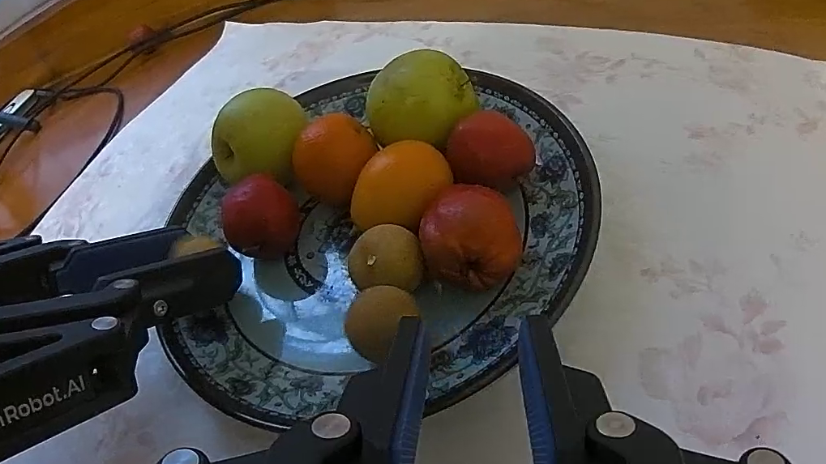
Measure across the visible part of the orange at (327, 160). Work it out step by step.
Physical size ≈ 3.3 cm
Endpoints: (310, 193), (352, 116)
Apparent size = √((352 - 310)² + (193 - 116)²) = 88 px
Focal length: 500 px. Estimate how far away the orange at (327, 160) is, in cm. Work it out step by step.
Distance = focal length · physical size / apparent size = 500 · 3.3 / 88 = 18.8 cm
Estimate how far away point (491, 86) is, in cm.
21.9
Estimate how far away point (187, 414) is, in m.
0.144
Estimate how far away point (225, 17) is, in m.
0.412
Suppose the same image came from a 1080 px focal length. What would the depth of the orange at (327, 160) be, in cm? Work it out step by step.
Distance = focal length · physical size / apparent size = 1080 · 3.3 / 88 = 40.5 cm
